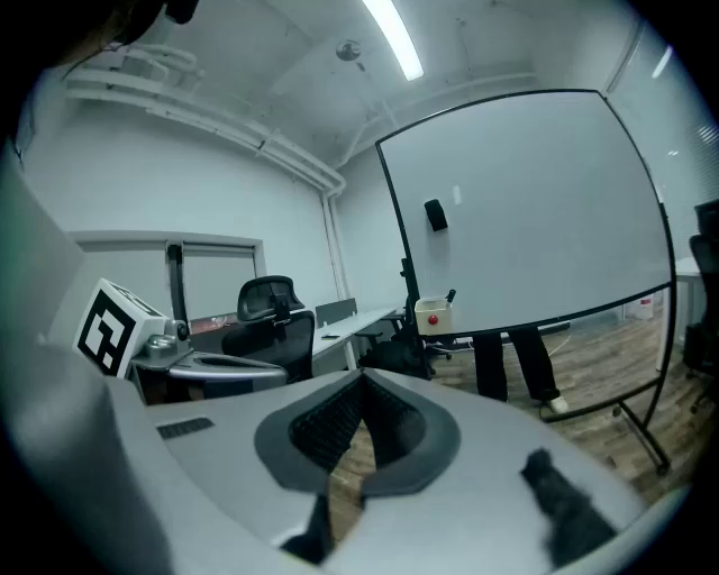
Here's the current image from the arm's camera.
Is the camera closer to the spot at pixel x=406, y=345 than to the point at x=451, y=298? no
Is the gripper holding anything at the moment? No, there is nothing visible in the gripper's grasp.
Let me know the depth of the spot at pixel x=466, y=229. roughly 511 millimetres
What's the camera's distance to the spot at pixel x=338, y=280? roughly 2522 millimetres
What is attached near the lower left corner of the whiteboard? A small cream-coloured holder with a red round spot on its front is at the whiteboard's lower left corner.
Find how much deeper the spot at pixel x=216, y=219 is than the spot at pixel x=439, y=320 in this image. roughly 707 millimetres
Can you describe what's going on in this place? This is an office-like room with white walls, exposed pipes, a wooden-looking floor, desks and dark chairs. A large blank whiteboard on a wheeled stand dominates the right side, and someone's legs in dark trousers show beneath it. A grey gripper fills the foreground, and a white cube with a black-and-white pattern is off to the left.
